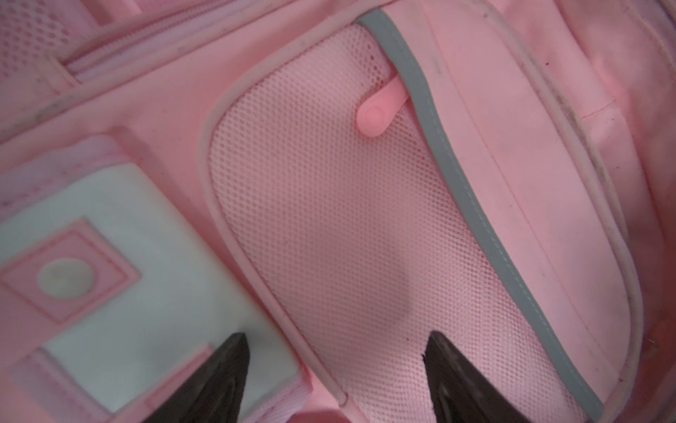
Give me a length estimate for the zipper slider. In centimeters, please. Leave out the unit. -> 2.6
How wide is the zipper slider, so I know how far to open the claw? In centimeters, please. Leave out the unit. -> 1.3
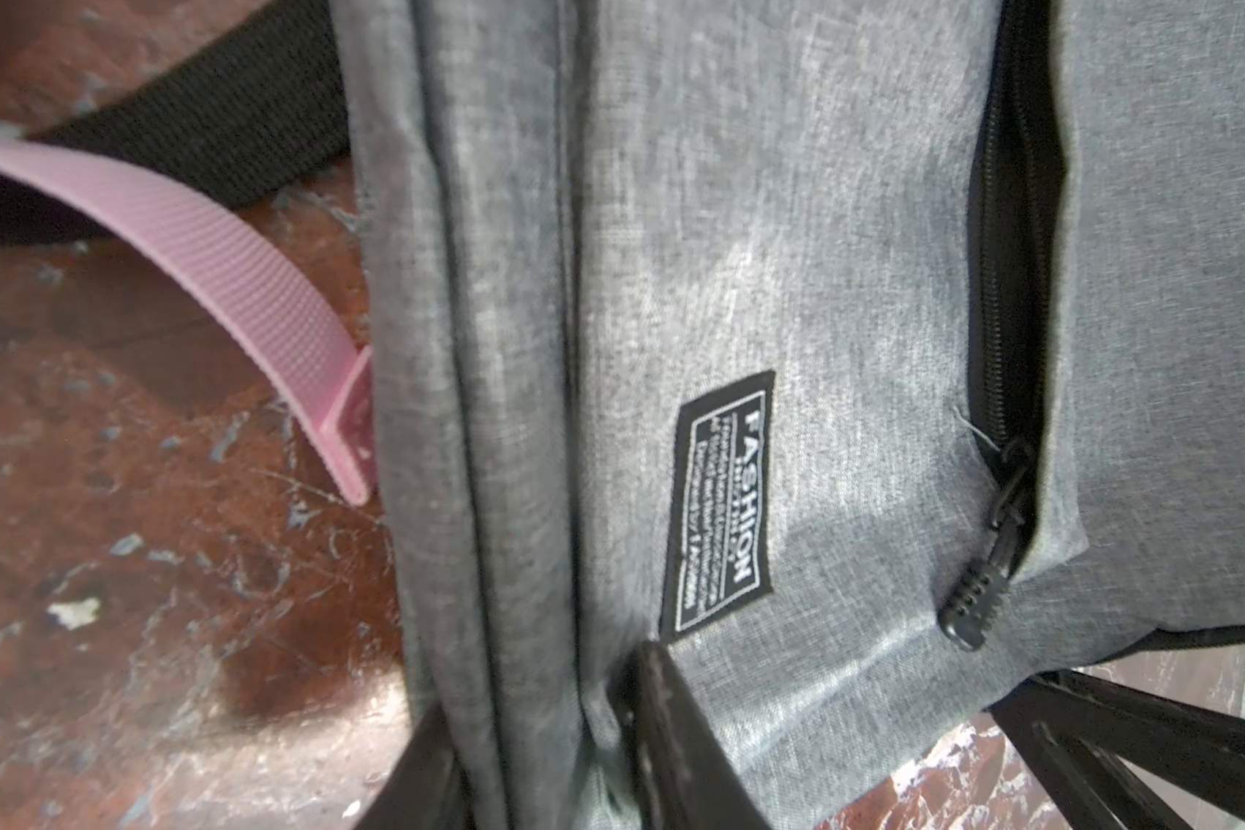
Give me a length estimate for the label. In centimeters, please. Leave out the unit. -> 5.2
